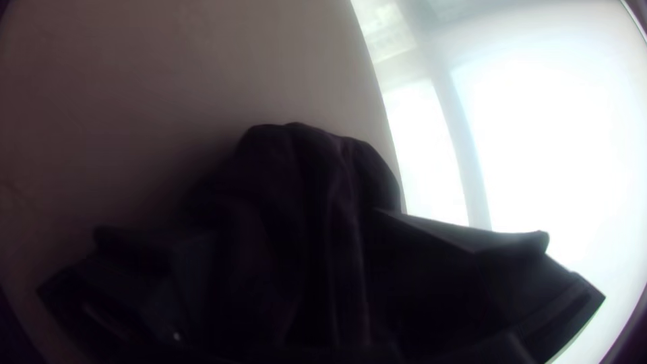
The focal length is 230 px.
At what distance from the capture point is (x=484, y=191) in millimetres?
417

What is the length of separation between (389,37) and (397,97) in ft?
0.64

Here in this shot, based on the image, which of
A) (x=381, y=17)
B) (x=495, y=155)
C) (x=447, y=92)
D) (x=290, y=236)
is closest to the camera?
(x=290, y=236)

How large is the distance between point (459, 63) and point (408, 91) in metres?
0.16

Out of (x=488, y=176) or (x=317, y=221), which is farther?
(x=488, y=176)

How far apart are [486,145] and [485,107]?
0.09 meters

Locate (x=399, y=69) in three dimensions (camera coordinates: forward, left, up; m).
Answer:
(0.567, -0.201, 0.229)

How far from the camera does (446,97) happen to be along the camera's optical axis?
0.49 m

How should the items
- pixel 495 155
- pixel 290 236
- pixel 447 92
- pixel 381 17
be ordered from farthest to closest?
pixel 381 17 → pixel 447 92 → pixel 495 155 → pixel 290 236

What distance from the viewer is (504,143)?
40.4cm

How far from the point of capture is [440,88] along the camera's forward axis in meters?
0.51

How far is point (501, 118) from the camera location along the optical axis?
1.363 feet

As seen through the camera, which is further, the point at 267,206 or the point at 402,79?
the point at 402,79

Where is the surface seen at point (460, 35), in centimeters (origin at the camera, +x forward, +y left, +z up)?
(48.8, -37.0, 32.4)

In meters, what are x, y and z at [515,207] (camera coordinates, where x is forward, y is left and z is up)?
(0.367, -0.419, -0.115)

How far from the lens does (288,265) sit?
0.05 meters

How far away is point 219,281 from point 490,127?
56.5 cm

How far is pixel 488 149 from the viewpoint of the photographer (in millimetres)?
424

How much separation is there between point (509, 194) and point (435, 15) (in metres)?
0.52

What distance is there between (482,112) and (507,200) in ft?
0.69

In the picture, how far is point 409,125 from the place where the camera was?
1.756 feet

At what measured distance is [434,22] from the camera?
530 millimetres
